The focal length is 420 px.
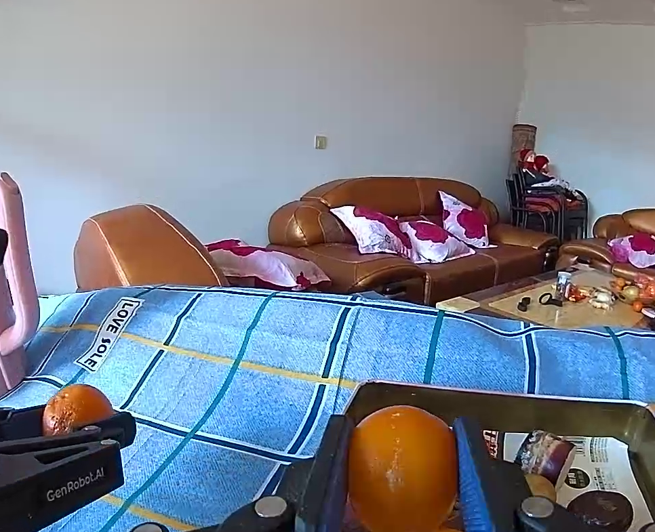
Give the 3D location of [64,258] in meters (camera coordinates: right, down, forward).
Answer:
(-1.453, -0.088, 1.953)

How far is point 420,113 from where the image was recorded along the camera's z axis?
3282 millimetres

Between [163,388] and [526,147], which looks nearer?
[163,388]

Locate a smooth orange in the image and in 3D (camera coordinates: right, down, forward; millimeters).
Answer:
[401, 472], at (17, 51, 93)

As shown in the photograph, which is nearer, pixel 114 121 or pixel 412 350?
pixel 412 350

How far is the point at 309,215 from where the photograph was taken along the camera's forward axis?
2515mm

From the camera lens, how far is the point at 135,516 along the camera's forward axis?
195 mm

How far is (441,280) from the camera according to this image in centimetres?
221.1

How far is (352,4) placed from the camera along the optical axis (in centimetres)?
268.7

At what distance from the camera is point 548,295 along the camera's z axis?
62.64 inches

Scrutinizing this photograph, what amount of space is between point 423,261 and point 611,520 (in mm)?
2284

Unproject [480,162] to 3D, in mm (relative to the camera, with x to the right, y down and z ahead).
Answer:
(1459, -1046, 3815)

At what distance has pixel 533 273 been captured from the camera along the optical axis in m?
2.911

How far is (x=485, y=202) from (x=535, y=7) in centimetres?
226.0

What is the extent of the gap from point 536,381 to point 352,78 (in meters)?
2.954

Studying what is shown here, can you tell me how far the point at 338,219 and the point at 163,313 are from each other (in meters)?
2.120

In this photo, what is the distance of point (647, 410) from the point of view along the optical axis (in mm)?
194

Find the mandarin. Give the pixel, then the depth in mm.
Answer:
(75,407), 179 mm

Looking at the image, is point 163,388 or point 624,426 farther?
point 163,388
